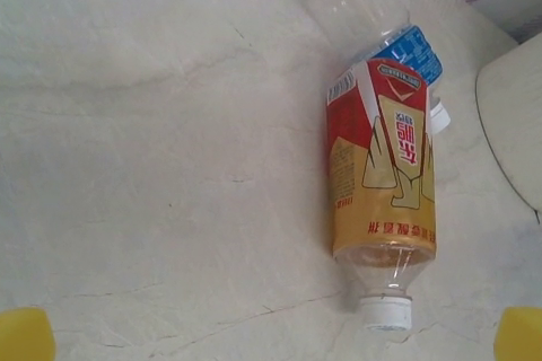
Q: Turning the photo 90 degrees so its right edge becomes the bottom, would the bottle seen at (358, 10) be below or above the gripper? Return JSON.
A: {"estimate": "below"}
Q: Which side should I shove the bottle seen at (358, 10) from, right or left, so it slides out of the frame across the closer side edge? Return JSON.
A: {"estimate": "left"}
